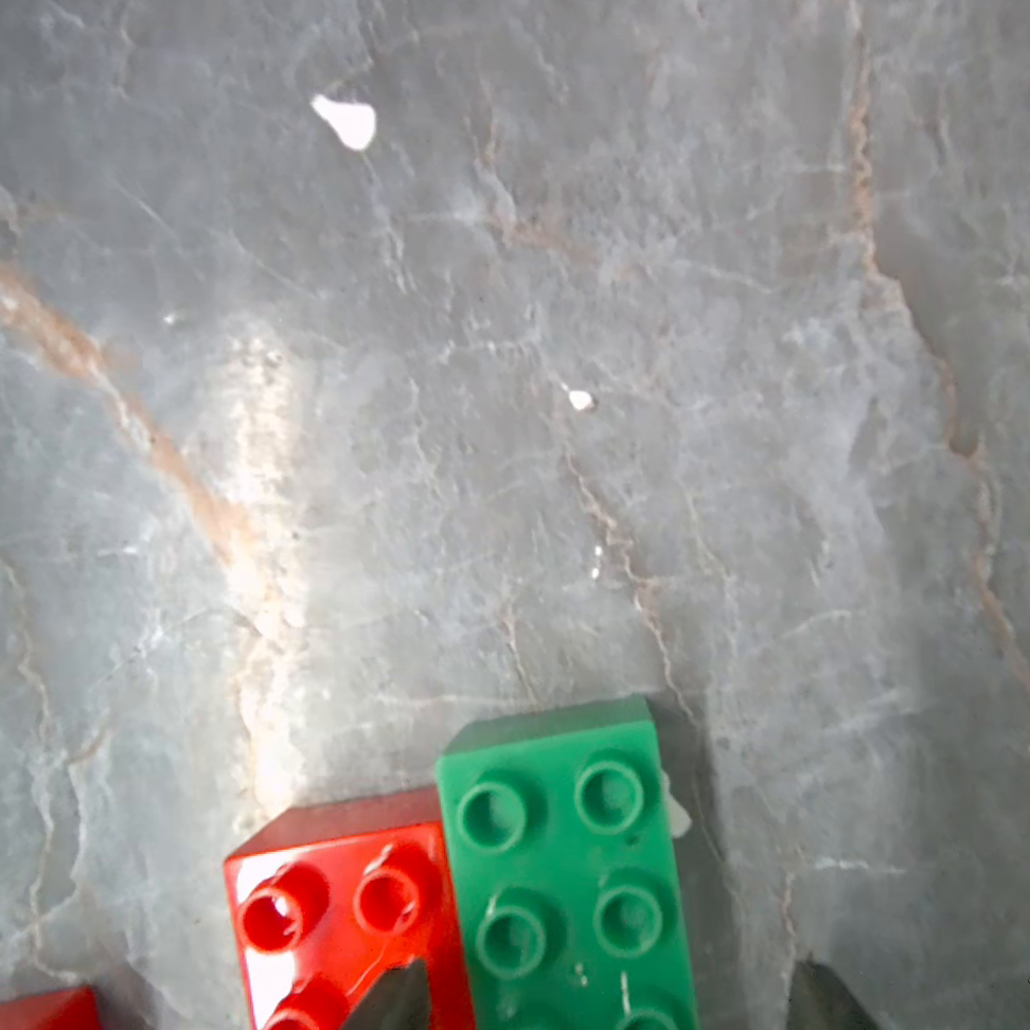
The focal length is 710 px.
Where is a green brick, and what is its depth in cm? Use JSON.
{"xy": [549, 785], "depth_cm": 9.9}
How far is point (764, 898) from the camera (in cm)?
12.1
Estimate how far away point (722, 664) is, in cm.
11.9
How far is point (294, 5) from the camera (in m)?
0.114
